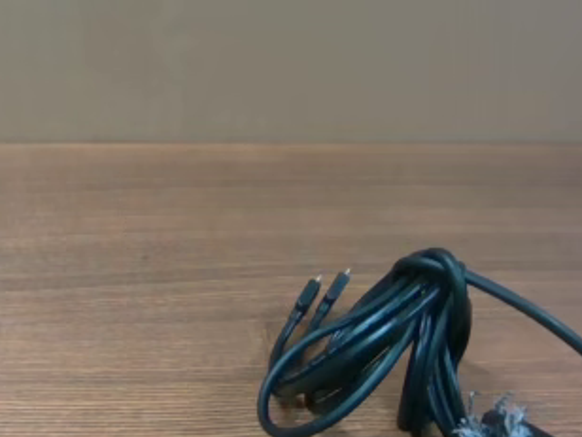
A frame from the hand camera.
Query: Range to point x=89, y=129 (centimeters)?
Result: 59.4 centimeters
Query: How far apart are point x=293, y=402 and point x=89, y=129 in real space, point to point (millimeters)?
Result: 381 millimeters
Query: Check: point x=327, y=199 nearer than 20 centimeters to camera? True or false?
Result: false
